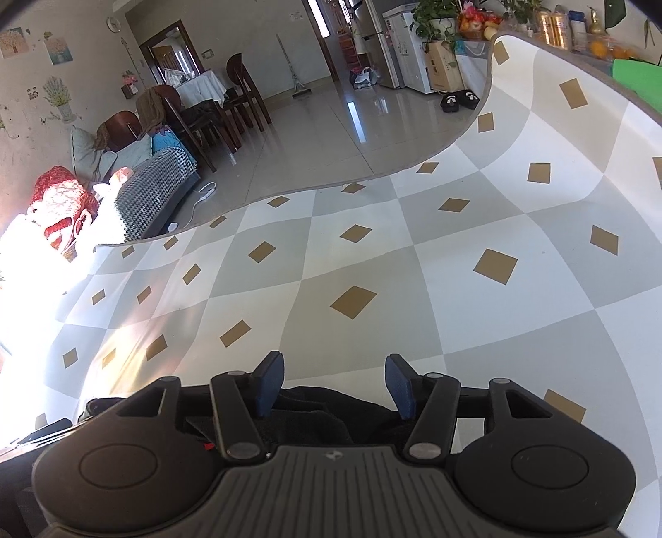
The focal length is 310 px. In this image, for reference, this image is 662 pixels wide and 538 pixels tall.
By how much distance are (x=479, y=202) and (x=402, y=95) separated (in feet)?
7.343

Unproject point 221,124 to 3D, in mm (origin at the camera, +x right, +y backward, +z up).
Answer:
(-934, -2201, 1364)

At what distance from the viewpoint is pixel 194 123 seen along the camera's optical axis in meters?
1.872

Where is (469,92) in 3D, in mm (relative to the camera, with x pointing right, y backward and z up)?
(822, -1452, 1174)

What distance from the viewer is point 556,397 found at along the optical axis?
0.200m

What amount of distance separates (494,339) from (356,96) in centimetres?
300.3

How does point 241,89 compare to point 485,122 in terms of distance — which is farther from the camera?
point 241,89

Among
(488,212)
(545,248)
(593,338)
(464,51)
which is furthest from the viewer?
(464,51)

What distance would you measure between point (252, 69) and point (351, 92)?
193.3 centimetres

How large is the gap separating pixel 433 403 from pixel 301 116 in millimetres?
3012

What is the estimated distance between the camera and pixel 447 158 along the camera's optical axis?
1.948 ft

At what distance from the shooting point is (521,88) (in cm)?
39.3

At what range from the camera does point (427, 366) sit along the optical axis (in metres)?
0.271

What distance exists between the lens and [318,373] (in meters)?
0.304

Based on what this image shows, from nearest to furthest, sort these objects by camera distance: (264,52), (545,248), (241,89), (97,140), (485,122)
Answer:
(545,248), (485,122), (97,140), (241,89), (264,52)

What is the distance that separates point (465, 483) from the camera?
0.044 m

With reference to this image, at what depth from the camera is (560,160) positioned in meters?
0.374

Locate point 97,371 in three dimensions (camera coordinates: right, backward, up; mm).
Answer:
(-483, -477, -171)

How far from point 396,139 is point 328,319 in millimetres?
1421

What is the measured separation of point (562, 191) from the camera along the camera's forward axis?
0.369 metres

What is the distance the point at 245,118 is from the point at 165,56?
7.589ft

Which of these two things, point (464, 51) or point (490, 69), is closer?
point (490, 69)

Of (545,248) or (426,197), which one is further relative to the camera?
(426,197)
